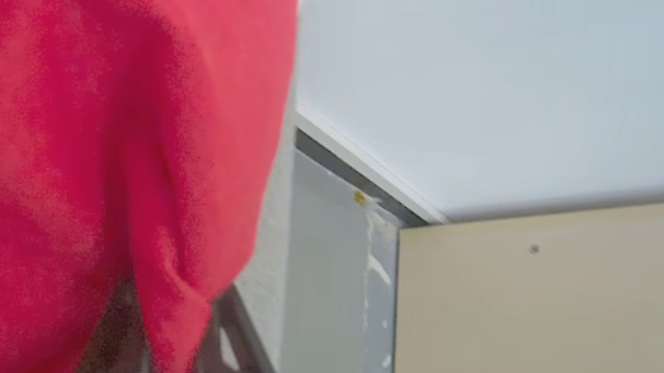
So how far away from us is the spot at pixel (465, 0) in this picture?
0.570 m
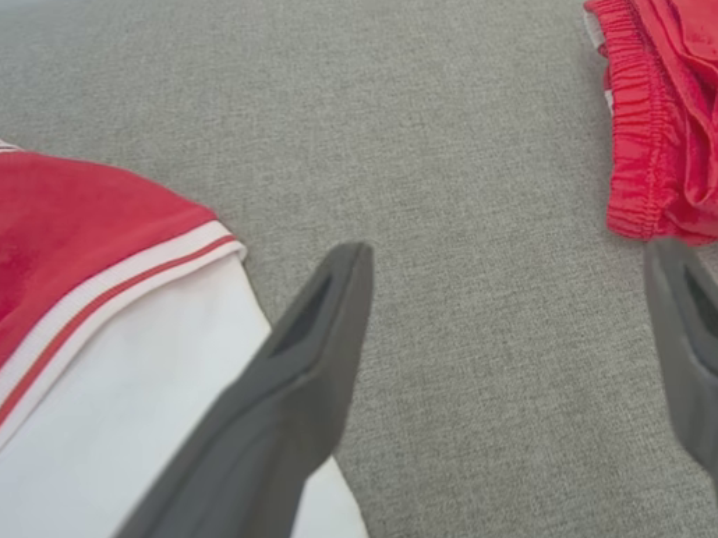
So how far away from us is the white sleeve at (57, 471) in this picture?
0.211 m
